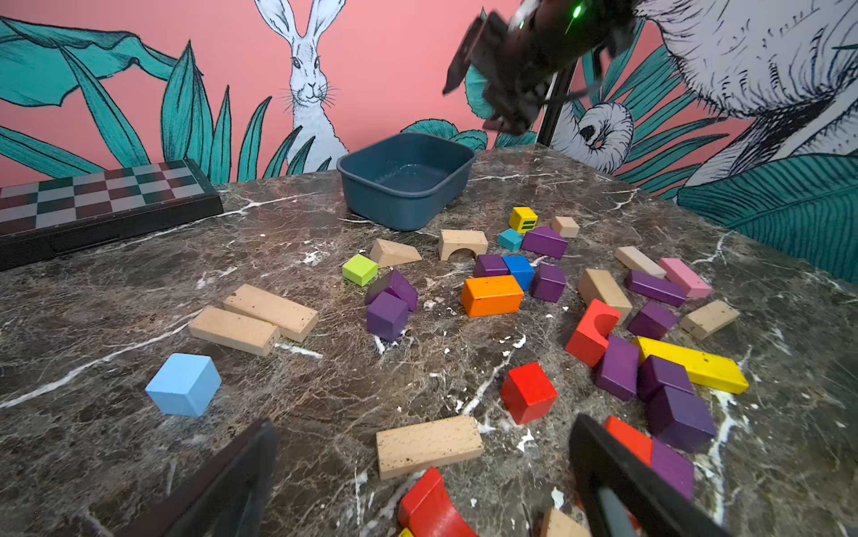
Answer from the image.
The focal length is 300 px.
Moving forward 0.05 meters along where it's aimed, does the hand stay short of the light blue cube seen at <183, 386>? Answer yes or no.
yes
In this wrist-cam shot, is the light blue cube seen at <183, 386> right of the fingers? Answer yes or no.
no
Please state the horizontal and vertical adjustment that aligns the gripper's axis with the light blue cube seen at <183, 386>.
left 0.165 meters, down 0.079 meters
